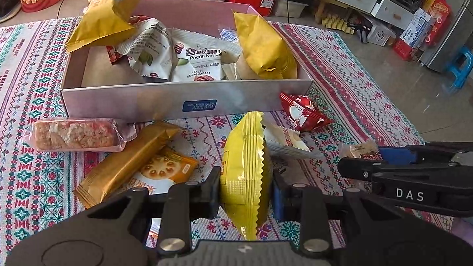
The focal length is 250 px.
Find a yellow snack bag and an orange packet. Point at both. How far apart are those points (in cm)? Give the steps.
Yellow snack bag: at (245, 172), depth ≈ 11.9 cm
Orange packet: at (164, 167), depth ≈ 17.9 cm
Offset across the image ≈ 6.3 cm
Depth offset = 17.9 - 11.9 = 6.0 cm
Straight-line distance = √(offset across the image² + depth offset²) = √(6.3² + 6.0²) = 8.7 cm
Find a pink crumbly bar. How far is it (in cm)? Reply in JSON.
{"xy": [74, 135], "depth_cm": 15.3}
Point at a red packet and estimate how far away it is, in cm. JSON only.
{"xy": [302, 113], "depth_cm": 24.4}
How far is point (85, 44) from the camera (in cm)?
18.8
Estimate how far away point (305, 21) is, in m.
1.417
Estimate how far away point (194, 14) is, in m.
0.349
